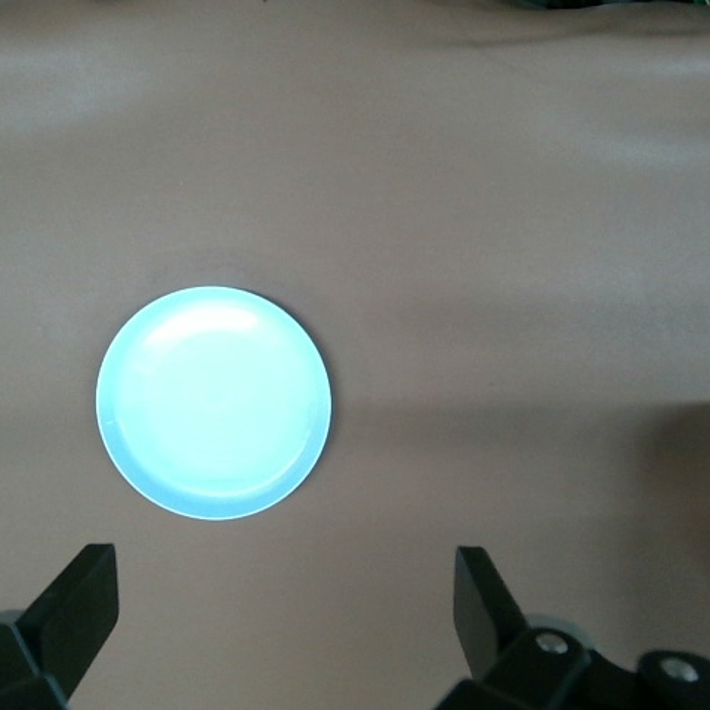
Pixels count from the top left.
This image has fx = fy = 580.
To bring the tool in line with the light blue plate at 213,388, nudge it left.
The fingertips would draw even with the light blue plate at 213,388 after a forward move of two hundred ninety-four millimetres.
